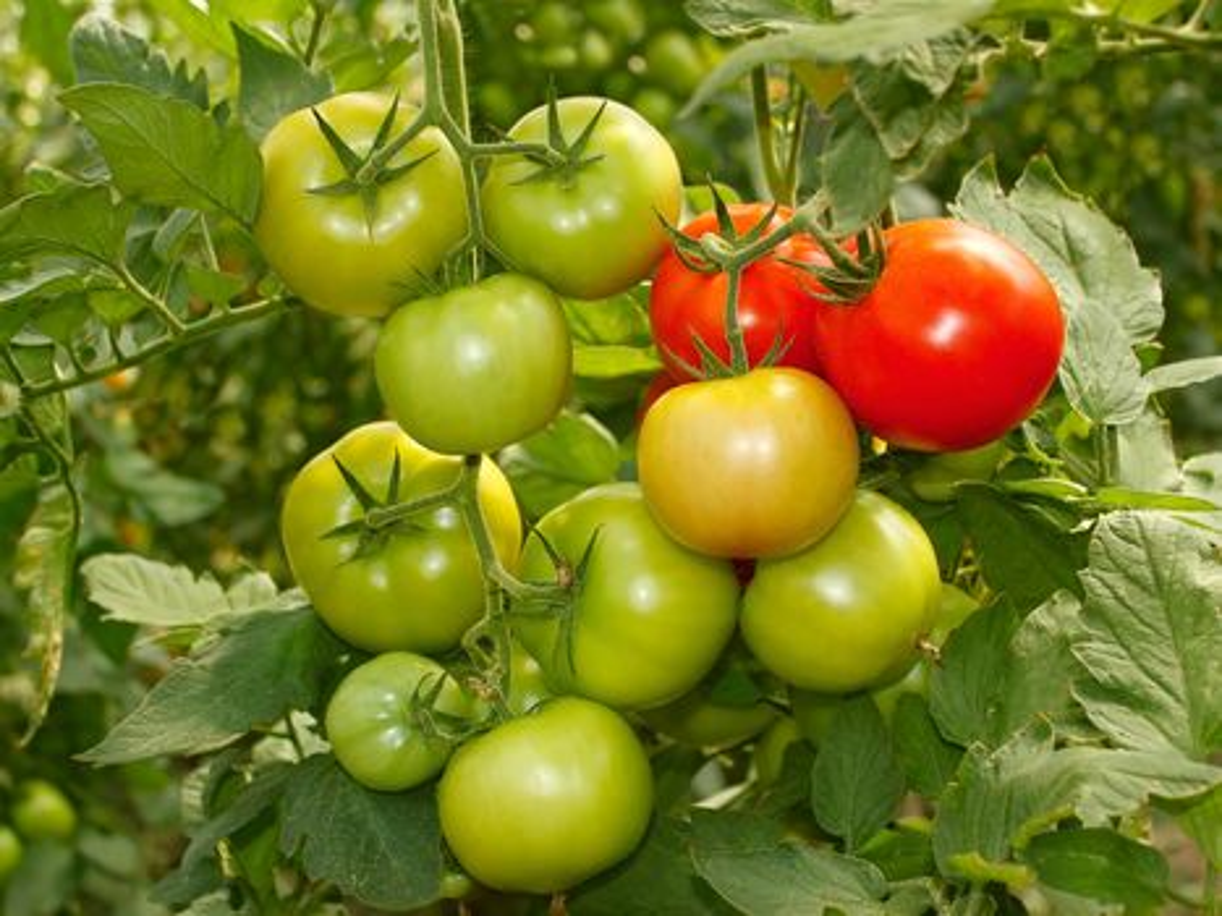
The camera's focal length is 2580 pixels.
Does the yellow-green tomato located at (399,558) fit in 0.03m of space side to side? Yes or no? No
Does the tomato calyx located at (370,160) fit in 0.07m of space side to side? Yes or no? Yes
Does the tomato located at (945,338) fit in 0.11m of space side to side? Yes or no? Yes
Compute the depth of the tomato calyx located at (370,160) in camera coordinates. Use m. 0.718m
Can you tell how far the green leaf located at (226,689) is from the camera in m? 0.780m
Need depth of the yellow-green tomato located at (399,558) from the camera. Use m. 0.775m
